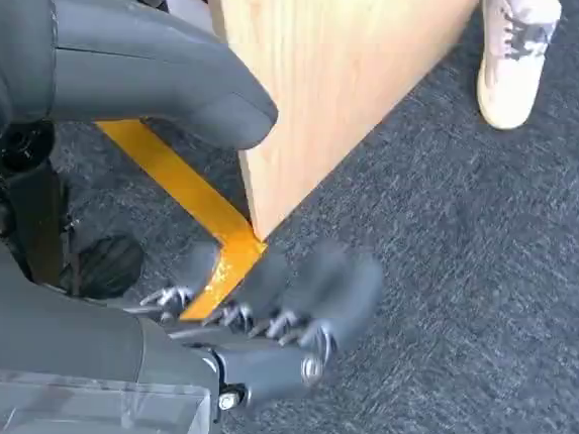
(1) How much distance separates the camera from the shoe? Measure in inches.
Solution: 29.7 in
